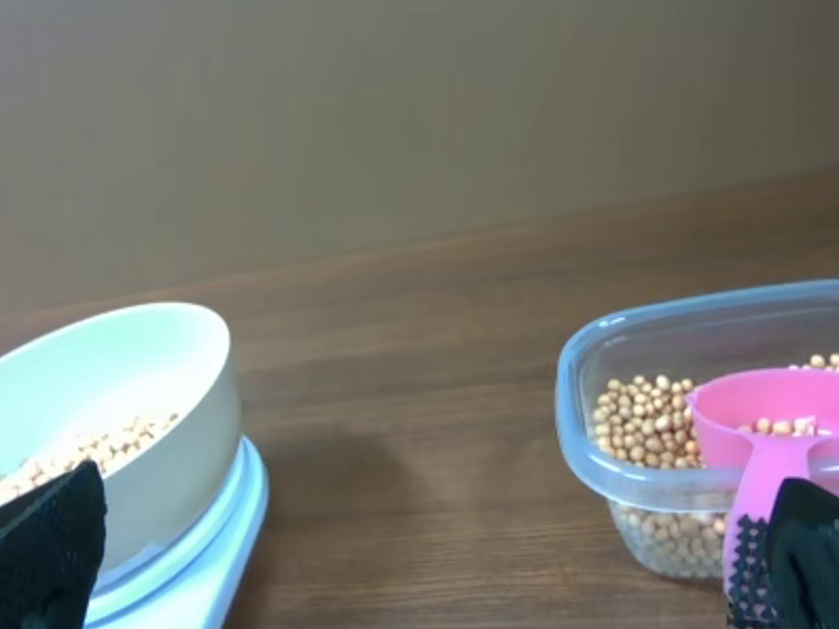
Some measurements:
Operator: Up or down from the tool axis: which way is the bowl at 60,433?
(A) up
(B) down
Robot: (B) down
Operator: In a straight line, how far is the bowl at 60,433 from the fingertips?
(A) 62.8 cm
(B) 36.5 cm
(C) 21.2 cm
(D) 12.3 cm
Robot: (B) 36.5 cm
